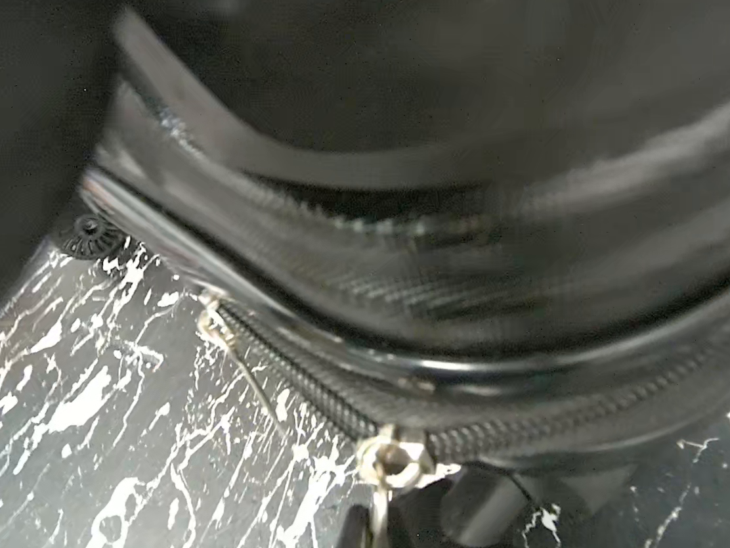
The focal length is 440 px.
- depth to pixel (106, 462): 24 centimetres
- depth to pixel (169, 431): 24 centimetres
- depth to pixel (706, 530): 14 centimetres
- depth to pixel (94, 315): 31 centimetres
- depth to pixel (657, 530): 14 centimetres
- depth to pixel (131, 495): 22 centimetres
